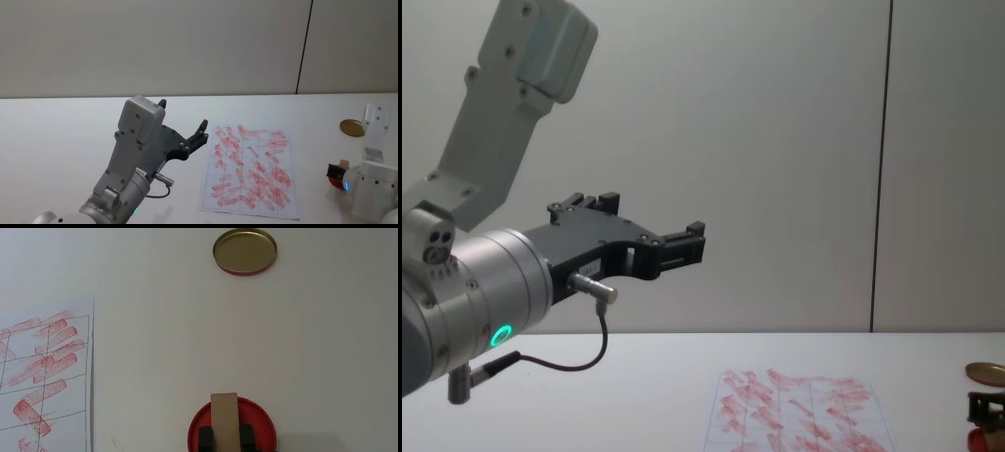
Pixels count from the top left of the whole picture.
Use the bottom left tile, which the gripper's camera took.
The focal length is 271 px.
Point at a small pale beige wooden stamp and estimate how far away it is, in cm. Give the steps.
Pixel: (225, 427)
Edges: (213, 430), (238, 429)
Size in the image = √((238 - 213)² + (430 - 429)²) = 25 px
True size ≈ 1.5 cm
Distance = focal length · true size / size in the image = 271 · 1.5 / 25 = 16.3 cm
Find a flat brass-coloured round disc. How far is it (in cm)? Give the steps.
Pixel: (246, 250)
Edges: (212, 251), (277, 251)
Size in the image = 277 - 212 = 65 px
True size ≈ 6.7 cm
Distance = focal length · true size / size in the image = 271 · 6.7 / 65 = 27.9 cm
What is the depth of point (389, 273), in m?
0.258
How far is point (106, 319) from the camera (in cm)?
25.8
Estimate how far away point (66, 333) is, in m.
0.253
